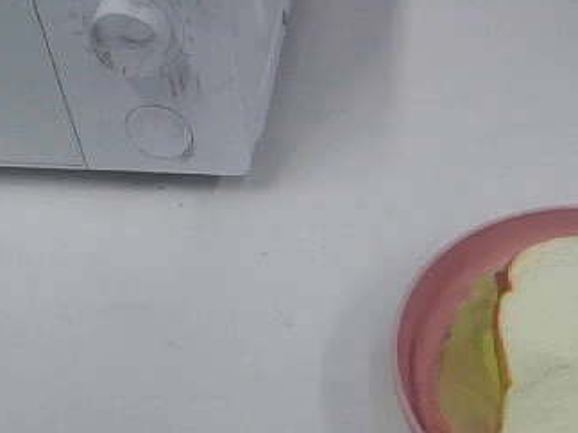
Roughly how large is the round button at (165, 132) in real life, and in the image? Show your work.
True size ≈ 3.5 cm
Edges: (127, 132), (190, 132)
Size in pixels = 190 - 127 = 63 px
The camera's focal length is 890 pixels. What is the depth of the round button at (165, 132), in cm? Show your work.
Depth = focal length · true size / size in pixels = 890 · 3.5 / 63 = 49.4 cm
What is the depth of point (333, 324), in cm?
47.3
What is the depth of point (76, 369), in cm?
44.9
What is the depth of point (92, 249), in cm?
50.3
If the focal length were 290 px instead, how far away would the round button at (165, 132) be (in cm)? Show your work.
Depth = focal length · true size / size in pixels = 290 · 3.5 / 63 = 16.1 cm
